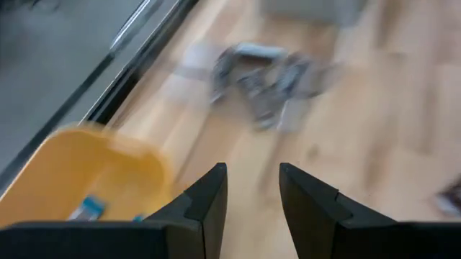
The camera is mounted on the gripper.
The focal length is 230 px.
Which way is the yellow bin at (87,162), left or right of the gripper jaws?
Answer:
left
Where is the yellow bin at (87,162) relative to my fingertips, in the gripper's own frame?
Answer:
Left 17.8 cm, down 6.9 cm, forward 14.2 cm
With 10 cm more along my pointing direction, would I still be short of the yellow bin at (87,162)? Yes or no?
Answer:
Yes
